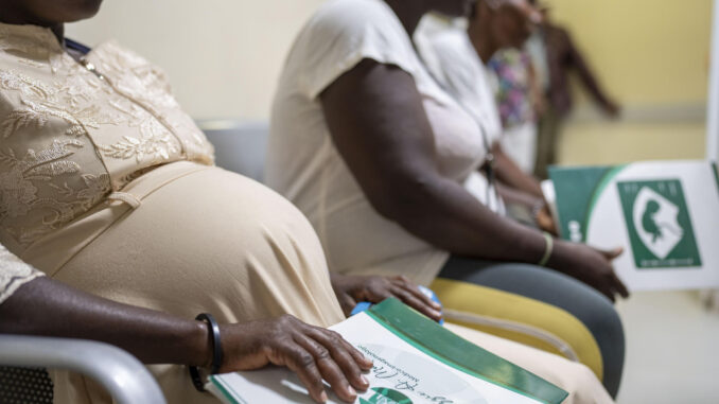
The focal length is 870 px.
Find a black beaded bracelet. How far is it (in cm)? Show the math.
Location: (214, 351)
Edges: (202, 390), (213, 317)
Apparent size = sqrt((213 - 202)^2 + (390 - 317)^2) = 74 px
Physical size: about 7.0 cm
Depth = focal length * physical size / apparent size = 870 * 7.0 / 74 = 82.3 cm
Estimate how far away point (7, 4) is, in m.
0.933
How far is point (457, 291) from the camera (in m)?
1.205
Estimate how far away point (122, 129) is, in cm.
93.0
